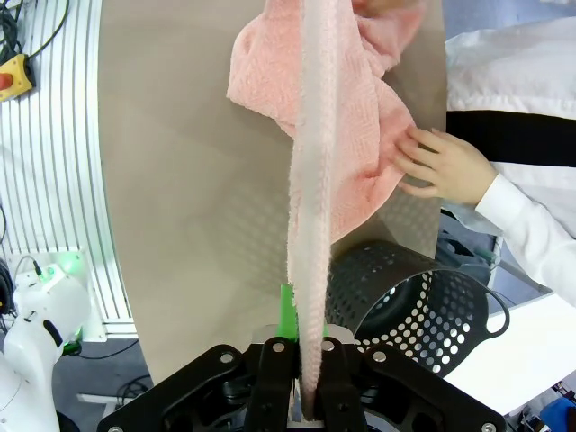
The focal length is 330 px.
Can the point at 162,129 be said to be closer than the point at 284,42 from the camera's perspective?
No

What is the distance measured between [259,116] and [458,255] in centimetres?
127.5

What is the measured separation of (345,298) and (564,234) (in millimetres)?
359

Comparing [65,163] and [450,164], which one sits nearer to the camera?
[450,164]

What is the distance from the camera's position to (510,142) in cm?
40.9

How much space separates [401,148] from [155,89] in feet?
1.271

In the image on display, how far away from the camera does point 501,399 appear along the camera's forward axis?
0.899 metres

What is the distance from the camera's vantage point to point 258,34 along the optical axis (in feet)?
1.269

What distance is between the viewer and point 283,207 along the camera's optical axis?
52.8 centimetres

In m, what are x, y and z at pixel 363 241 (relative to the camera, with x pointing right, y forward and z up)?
(0.132, 0.574, -0.036)

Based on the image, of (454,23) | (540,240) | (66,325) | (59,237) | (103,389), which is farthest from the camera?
(103,389)

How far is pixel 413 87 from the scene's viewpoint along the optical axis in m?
0.508

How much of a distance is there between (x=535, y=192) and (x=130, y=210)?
63.4 centimetres

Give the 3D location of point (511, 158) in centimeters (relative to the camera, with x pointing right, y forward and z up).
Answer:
(34.3, 41.4, 9.7)

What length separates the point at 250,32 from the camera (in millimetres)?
397

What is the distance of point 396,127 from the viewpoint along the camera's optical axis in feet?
1.553

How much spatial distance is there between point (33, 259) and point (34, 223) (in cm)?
8.6

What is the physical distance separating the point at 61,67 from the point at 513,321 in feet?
4.291

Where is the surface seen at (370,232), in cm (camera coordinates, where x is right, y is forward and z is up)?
(14.5, 57.1, -2.0)

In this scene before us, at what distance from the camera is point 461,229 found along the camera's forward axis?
66.06 inches

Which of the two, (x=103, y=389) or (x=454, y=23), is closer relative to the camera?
(x=454, y=23)

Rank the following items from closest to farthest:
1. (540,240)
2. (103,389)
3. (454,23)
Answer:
(540,240), (454,23), (103,389)

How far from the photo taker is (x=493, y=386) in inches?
33.45
